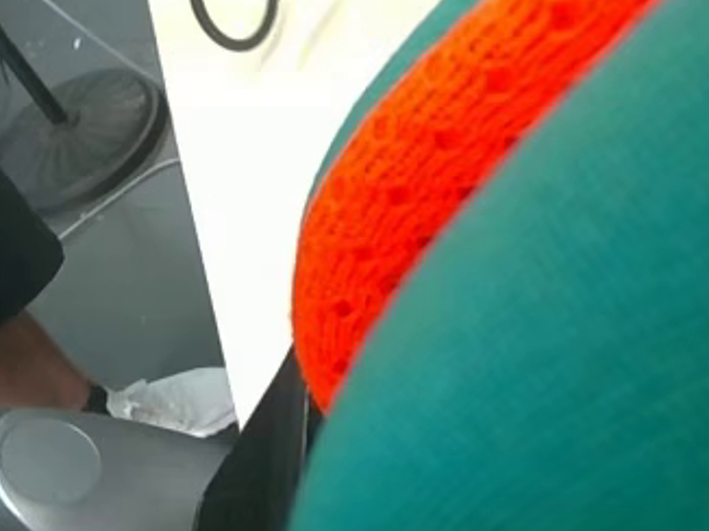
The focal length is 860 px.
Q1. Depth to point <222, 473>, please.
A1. 7.0 cm

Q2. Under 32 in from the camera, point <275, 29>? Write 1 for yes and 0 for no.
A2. 1

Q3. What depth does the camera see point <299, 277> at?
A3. 6.4 cm

